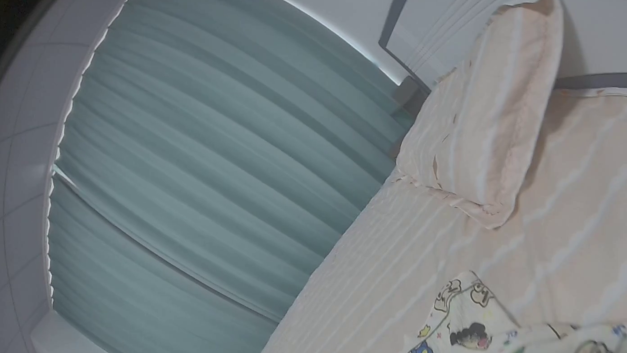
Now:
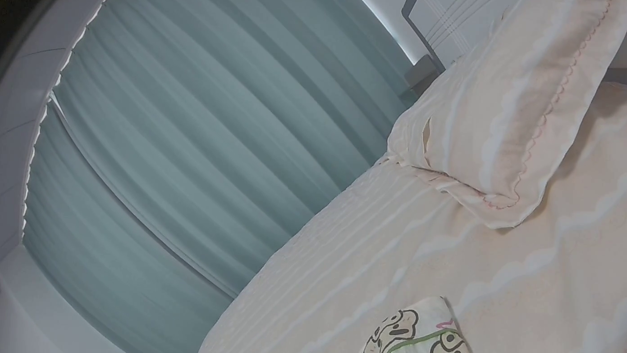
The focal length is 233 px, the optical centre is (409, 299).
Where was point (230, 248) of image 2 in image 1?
[266, 276]
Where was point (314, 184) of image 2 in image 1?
[333, 207]
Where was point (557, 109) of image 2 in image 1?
[517, 143]
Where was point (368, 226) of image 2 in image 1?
[405, 237]
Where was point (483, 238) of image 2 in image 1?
[486, 234]
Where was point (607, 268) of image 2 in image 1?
[548, 238]
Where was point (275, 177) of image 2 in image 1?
[297, 207]
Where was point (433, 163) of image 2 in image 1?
[444, 187]
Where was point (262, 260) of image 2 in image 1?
[299, 282]
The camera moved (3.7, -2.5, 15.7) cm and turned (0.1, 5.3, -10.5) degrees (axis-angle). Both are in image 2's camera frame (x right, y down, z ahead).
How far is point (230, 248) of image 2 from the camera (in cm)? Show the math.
Match in image 1: (266, 276)
Lens distortion: too large to triangulate
Estimated depth ≈ 119.1 cm
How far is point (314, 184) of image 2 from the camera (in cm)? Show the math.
Match in image 1: (333, 207)
Lens distortion: too large to triangulate
Estimated depth ≈ 113.0 cm
